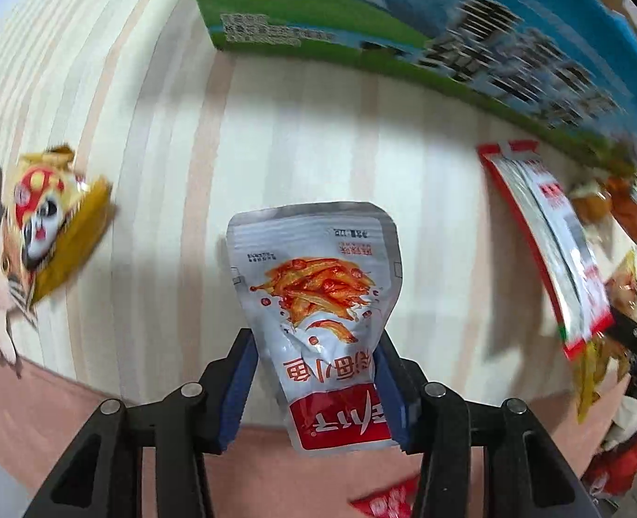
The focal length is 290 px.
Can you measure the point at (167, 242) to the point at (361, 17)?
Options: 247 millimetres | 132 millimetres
132 millimetres

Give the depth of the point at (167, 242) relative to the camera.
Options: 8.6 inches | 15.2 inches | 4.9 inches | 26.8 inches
4.9 inches

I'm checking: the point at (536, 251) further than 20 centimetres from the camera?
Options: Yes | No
No

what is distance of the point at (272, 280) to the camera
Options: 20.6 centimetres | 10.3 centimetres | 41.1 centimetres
10.3 centimetres

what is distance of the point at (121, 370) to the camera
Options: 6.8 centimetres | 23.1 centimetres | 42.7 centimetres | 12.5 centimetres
12.5 centimetres

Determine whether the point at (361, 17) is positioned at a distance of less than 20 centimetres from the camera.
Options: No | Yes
Yes

